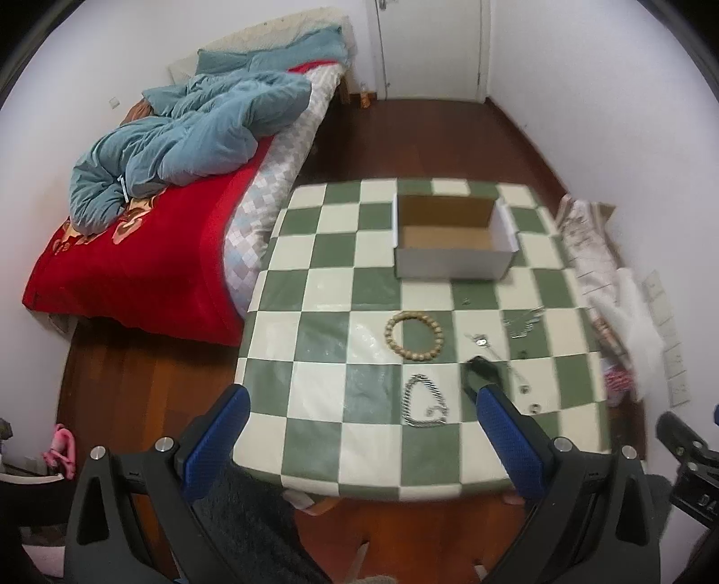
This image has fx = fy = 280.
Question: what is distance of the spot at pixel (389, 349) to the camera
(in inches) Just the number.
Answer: 14.7

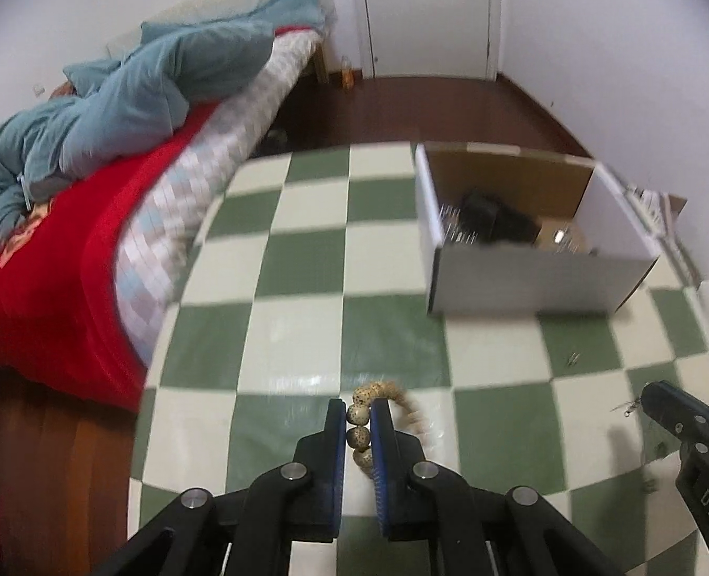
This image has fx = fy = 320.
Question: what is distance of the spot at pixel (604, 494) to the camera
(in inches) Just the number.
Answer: 5.3

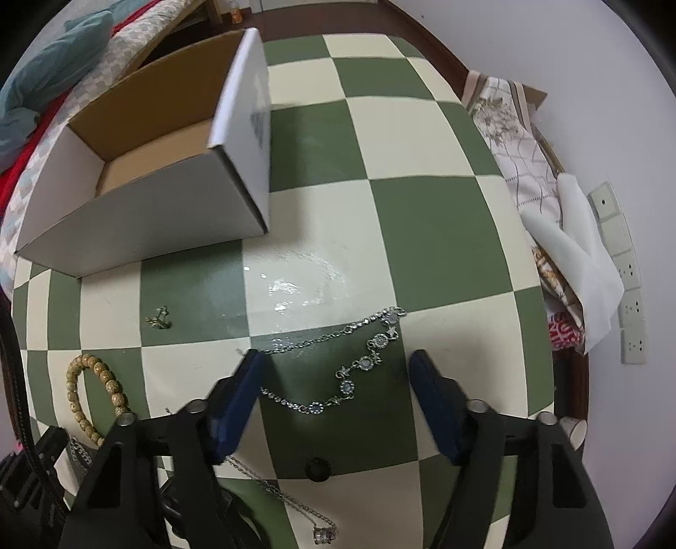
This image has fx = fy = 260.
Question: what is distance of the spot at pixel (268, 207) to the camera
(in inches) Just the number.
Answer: 5.5

